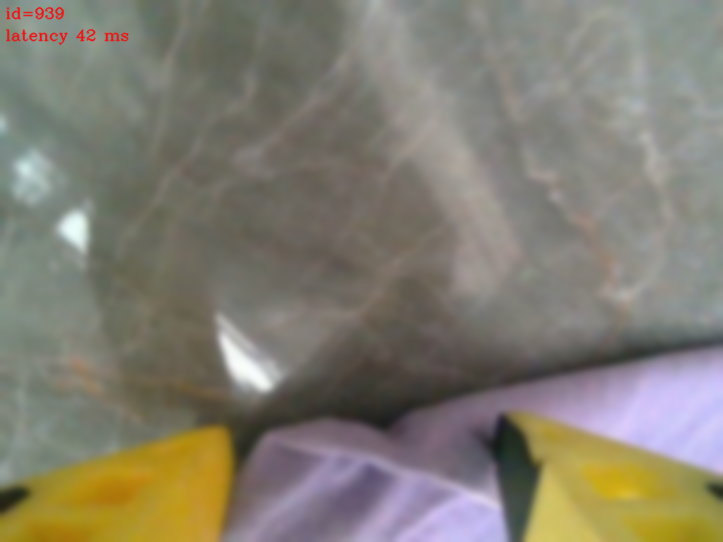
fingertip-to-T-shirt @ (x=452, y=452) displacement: Right by 2.1 centimeters; down by 0.8 centimeters; forward by 0.4 centimeters.
